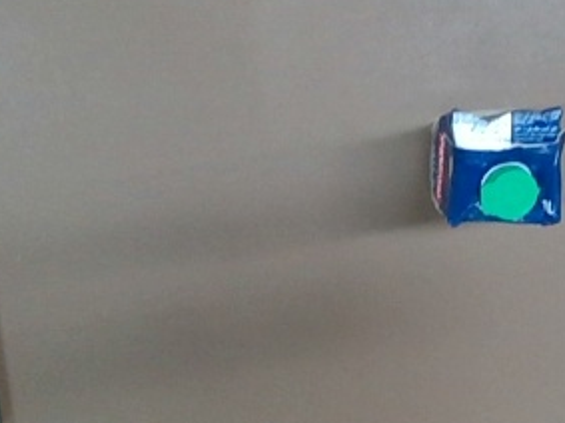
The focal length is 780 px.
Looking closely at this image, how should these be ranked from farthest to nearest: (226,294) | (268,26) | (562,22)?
(226,294)
(268,26)
(562,22)

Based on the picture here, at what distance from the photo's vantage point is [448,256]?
642 millimetres

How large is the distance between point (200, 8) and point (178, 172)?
137 millimetres

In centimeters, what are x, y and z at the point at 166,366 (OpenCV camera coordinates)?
(-9.7, 13.3, 70.4)

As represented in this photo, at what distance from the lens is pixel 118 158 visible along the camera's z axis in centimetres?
67.8

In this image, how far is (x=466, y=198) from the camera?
42.5cm

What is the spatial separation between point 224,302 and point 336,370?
0.112 metres

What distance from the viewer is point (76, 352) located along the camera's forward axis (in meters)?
0.716

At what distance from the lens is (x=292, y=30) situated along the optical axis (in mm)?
633

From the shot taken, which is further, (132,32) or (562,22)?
(132,32)

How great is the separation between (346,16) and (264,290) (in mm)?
240

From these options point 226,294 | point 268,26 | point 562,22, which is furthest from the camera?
point 226,294

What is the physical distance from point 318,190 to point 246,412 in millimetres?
206

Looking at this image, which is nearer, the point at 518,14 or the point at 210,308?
the point at 518,14

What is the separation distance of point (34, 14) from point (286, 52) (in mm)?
209

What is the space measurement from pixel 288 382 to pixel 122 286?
164 mm

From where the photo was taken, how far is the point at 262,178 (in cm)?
65.9

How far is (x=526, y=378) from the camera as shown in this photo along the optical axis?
0.649 meters

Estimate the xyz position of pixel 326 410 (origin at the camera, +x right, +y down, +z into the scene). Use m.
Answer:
(0.040, 0.172, 0.686)

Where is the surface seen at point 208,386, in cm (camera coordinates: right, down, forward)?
(-6.1, 15.1, 70.1)

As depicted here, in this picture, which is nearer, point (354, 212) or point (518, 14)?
point (518, 14)

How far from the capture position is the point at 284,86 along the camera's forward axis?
0.642 m

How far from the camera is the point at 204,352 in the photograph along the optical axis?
696 mm
